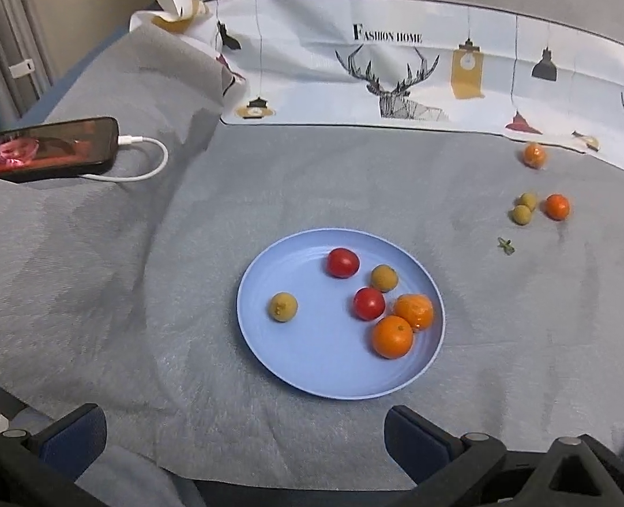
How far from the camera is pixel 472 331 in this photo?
0.412m

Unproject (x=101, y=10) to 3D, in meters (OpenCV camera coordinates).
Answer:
(-0.472, -0.605, 0.822)

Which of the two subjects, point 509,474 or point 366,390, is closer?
point 509,474

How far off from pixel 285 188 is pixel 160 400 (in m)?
0.314

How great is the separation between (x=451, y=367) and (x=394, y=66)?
1.808ft

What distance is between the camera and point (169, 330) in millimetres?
381

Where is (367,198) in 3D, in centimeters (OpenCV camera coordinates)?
(7.2, -7.1, 54.7)

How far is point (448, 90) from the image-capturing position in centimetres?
73.5

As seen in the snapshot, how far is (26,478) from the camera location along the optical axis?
0.060 metres

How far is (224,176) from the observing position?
555 mm

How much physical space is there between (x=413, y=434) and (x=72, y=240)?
0.270 metres

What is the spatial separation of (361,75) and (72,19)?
0.719 meters

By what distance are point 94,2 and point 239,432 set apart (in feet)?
3.274

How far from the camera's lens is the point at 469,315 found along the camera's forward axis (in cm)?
42.7

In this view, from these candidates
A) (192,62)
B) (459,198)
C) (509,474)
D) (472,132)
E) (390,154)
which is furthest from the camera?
(472,132)

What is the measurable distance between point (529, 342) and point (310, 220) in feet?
0.933

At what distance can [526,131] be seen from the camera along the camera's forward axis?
0.697 meters

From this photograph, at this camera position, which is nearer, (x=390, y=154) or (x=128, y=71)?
(x=128, y=71)

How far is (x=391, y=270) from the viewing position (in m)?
0.439

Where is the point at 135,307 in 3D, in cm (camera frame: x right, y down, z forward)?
(-15.5, 4.6, 35.4)

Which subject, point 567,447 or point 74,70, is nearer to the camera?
point 567,447

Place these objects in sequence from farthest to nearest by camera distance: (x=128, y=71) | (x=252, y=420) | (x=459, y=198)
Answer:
(x=459, y=198)
(x=128, y=71)
(x=252, y=420)

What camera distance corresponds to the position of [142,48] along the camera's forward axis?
1.453 feet
